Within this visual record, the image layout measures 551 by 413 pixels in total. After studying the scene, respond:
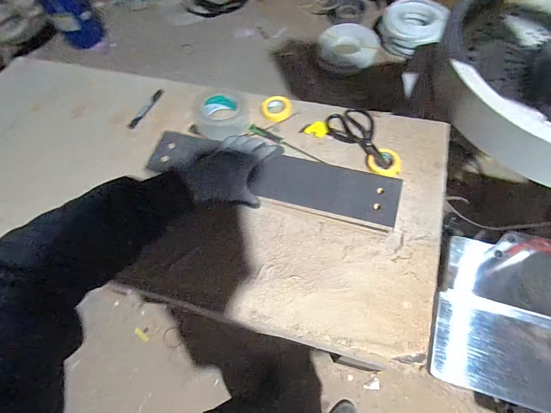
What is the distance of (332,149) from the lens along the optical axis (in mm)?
680

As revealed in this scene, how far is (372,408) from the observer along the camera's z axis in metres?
1.23

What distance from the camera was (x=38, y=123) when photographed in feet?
2.66

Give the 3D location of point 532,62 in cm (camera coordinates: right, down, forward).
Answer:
(60.7, -34.1, 70.3)

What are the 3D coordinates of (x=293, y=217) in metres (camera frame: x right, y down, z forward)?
(0.037, 0.021, 0.616)

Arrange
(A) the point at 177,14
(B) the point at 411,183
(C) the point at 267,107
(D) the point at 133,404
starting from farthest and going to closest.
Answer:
1. (A) the point at 177,14
2. (D) the point at 133,404
3. (C) the point at 267,107
4. (B) the point at 411,183

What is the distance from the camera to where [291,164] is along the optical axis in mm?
543

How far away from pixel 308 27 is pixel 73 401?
2.61m

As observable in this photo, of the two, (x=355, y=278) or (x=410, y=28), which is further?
(x=410, y=28)

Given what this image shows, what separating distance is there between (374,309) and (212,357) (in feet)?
3.62

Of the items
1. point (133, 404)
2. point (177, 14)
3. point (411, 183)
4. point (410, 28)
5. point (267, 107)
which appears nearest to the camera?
point (411, 183)

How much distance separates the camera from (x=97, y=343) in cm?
140.1

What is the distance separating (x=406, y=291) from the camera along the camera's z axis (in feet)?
1.73

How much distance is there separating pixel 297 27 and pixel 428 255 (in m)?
2.38

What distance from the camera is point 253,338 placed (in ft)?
4.64

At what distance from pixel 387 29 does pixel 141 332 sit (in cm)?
212.0

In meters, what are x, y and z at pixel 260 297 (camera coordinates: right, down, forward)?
(-0.024, 0.159, 0.559)

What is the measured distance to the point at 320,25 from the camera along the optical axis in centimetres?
240.0

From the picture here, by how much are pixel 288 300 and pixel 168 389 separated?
1116mm

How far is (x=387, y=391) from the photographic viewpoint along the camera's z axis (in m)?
1.25

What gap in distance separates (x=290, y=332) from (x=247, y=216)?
225mm

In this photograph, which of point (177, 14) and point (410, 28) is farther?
point (177, 14)

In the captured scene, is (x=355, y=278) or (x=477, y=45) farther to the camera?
(x=477, y=45)
